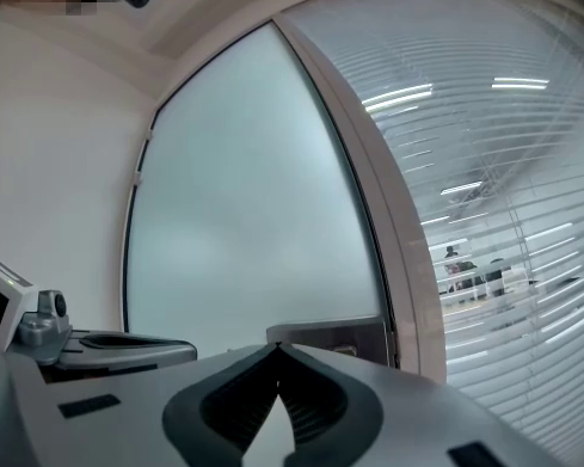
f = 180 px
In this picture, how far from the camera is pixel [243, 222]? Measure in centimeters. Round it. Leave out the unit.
34

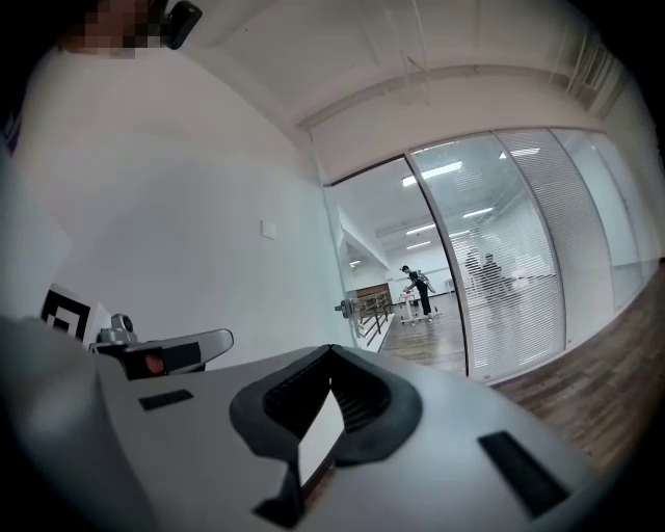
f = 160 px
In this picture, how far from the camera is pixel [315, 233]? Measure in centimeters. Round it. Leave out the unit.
118

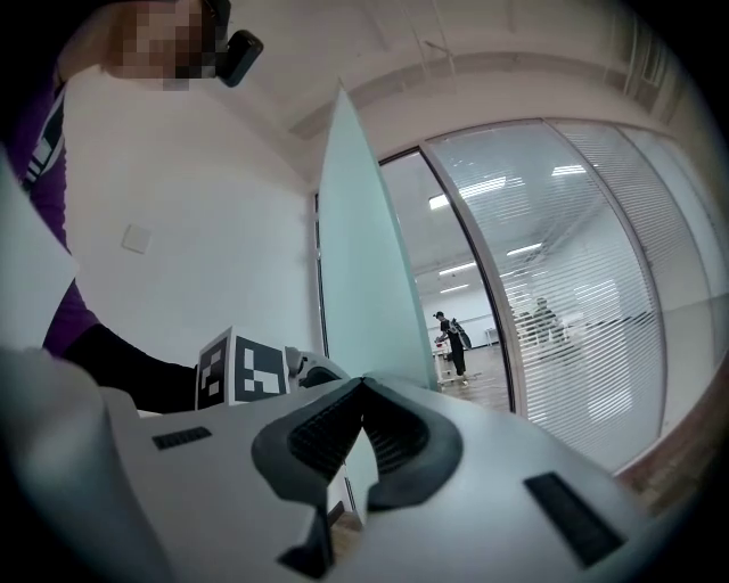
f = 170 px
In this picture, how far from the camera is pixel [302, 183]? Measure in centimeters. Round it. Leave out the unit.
122

